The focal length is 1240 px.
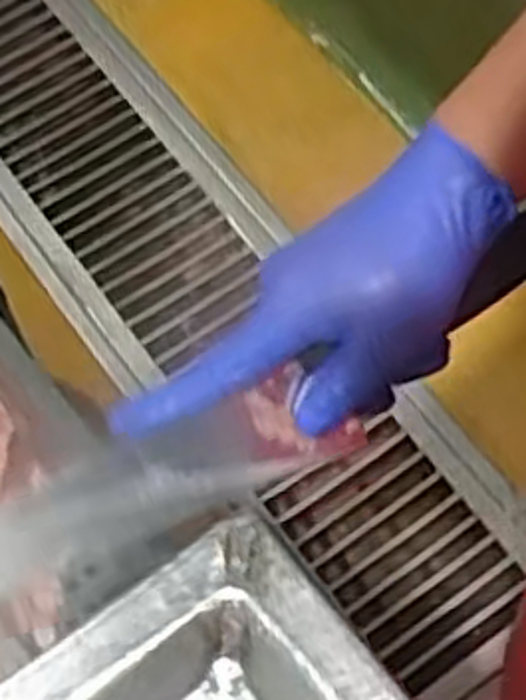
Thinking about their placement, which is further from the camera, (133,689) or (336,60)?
(336,60)

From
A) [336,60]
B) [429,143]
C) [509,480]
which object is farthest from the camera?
[336,60]

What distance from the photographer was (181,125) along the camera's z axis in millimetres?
1734

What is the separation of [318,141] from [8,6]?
1.690 feet

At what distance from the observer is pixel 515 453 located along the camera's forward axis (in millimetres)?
1415

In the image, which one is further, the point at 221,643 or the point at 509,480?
the point at 509,480

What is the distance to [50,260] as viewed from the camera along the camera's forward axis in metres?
1.600

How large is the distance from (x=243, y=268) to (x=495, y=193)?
1.170 meters

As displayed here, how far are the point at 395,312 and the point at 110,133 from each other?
1.302 m

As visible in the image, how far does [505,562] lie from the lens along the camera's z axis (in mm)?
1427

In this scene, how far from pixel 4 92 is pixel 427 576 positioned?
90.1 centimetres

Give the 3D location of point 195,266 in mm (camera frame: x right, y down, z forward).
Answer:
(-90, -111, 1642)

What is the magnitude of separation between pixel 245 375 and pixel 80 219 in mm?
1206

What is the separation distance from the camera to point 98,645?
0.530m

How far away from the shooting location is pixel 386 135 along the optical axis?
1734 mm

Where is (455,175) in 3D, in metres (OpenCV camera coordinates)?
(0.075, -0.068, 0.481)

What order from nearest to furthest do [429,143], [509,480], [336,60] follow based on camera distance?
[429,143], [509,480], [336,60]

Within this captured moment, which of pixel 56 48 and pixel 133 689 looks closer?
pixel 133 689

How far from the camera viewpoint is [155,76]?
177.0cm

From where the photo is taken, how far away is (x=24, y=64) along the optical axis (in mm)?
1780

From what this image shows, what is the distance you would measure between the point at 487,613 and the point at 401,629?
0.323ft

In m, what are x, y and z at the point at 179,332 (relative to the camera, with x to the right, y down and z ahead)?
(-0.108, -0.023, 1.600)

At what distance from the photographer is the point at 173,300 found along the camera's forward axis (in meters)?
1.617
